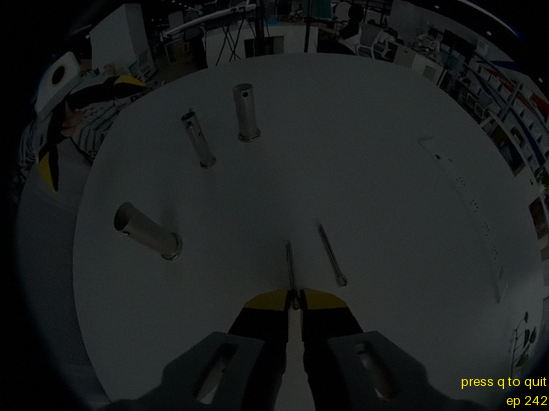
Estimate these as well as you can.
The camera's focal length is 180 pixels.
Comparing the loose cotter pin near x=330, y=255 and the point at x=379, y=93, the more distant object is the point at x=379, y=93.
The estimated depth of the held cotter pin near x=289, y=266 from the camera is 5.2 inches.
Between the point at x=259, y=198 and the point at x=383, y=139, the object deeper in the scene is the point at x=383, y=139.
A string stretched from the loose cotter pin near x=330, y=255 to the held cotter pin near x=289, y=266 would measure 1.3 inches.
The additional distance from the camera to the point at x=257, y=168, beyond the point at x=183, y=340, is 3.0 inches.
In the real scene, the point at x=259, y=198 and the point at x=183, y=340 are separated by 5.7 inches, point to point.
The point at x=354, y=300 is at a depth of 4.7 inches.
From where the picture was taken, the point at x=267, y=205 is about 6.2 inches away.
